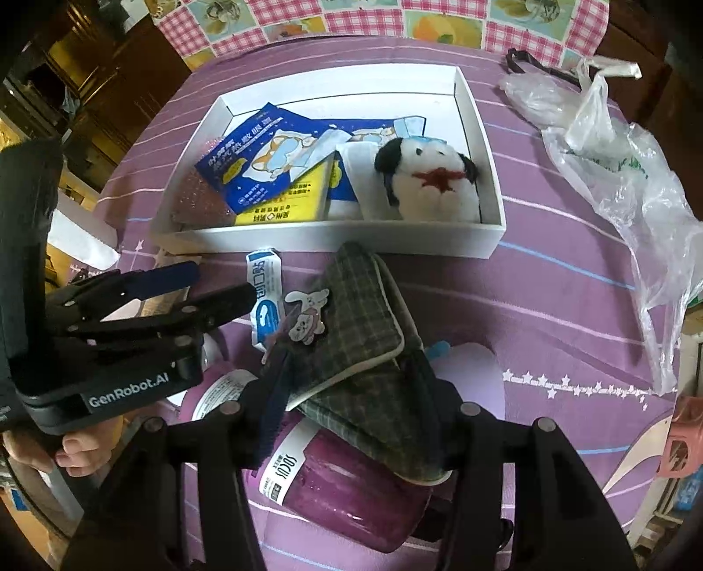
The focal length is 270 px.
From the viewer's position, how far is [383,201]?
172 millimetres

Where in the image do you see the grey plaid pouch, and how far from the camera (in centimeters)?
(364, 334), 11.5 centimeters

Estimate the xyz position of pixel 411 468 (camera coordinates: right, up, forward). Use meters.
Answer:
(0.023, -0.065, 0.081)

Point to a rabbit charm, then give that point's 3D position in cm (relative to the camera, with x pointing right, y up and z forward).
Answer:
[307, 321], at (-2.0, -1.6, 13.1)

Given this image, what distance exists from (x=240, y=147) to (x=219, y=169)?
27mm

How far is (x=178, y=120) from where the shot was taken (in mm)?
321

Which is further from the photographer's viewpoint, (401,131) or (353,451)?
(401,131)

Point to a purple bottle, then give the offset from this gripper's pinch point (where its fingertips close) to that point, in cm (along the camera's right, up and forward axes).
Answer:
(352,488), offset (0.1, -4.8, -3.7)

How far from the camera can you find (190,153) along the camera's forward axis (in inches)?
8.51

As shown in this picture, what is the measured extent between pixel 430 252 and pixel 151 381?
0.163 metres

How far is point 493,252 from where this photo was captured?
0.163 m

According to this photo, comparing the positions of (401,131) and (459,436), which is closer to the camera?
(459,436)

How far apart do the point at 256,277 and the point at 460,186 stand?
14.8cm

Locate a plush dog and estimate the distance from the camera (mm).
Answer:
(430, 185), 138 mm

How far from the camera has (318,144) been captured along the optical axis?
0.175 m

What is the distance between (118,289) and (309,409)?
0.471 ft

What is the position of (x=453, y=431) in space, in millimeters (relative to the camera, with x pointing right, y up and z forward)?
(31, -42, 68)

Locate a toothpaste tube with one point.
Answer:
(263, 298)

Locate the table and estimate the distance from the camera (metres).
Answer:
(549, 308), 0.144 metres

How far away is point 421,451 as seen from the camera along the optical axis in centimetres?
8.3

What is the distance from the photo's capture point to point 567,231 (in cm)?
15.4

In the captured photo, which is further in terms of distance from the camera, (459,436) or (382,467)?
(382,467)

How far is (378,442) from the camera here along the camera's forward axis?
0.091 metres
